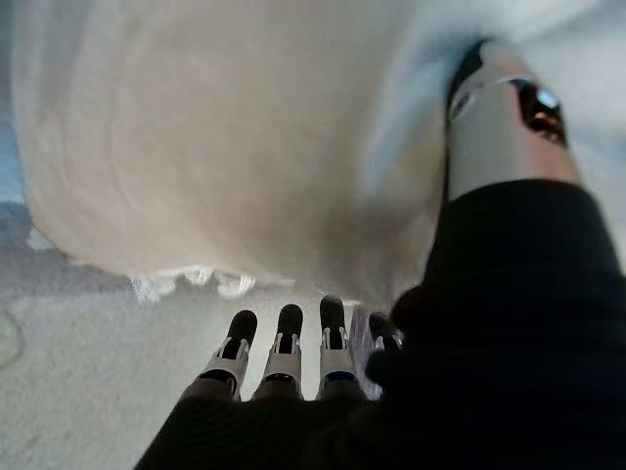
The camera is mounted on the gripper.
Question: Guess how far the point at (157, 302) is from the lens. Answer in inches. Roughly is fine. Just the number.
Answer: 11

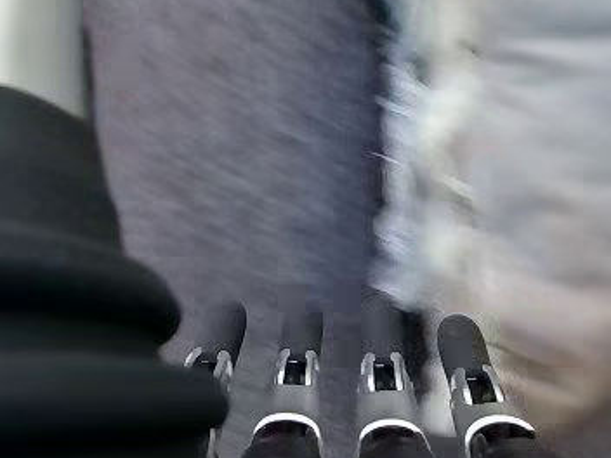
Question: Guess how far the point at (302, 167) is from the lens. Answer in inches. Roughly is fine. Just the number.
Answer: 10

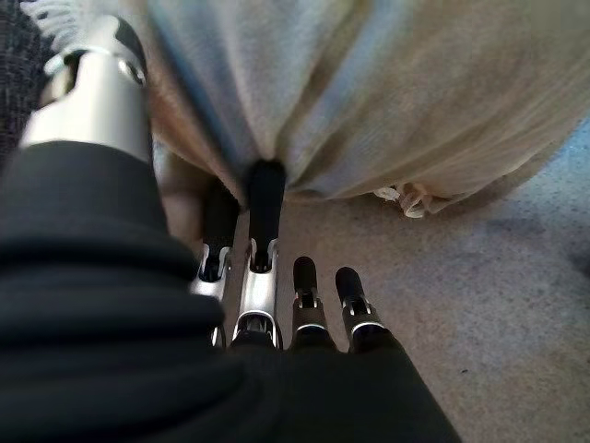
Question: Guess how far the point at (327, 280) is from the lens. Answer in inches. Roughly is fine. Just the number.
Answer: 14

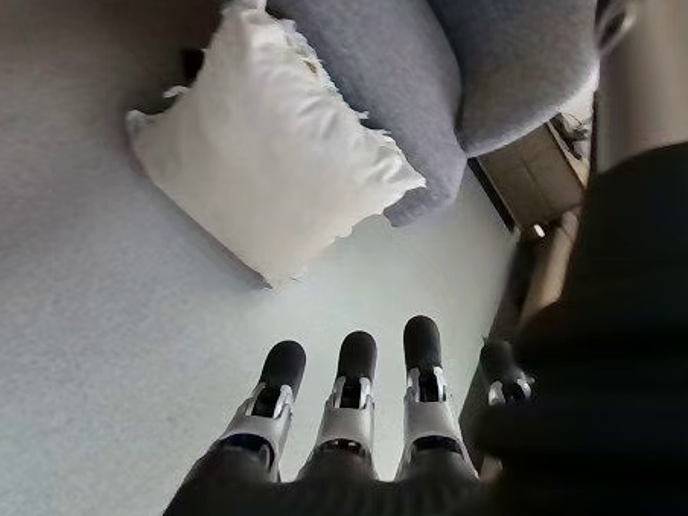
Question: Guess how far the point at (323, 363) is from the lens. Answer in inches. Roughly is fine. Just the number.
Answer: 36

